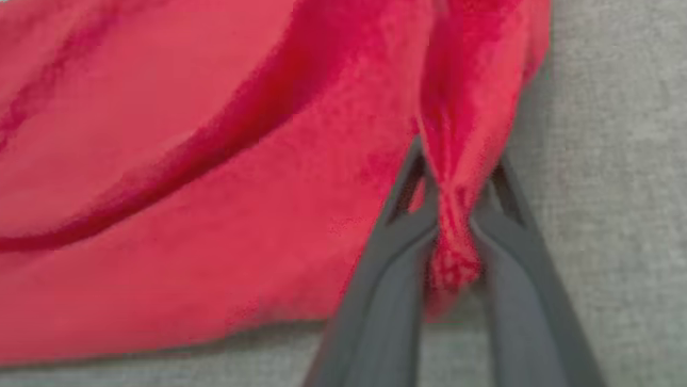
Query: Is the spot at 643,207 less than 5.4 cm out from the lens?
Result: No
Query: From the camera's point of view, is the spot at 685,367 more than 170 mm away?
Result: No
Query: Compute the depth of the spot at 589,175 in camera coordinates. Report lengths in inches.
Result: Close to 4.4 in.
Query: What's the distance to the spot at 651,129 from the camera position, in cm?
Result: That's 11.0 cm.
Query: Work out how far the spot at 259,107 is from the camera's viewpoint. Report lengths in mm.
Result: Roughly 160 mm.
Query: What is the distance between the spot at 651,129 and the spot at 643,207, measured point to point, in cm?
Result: roughly 2.1 cm
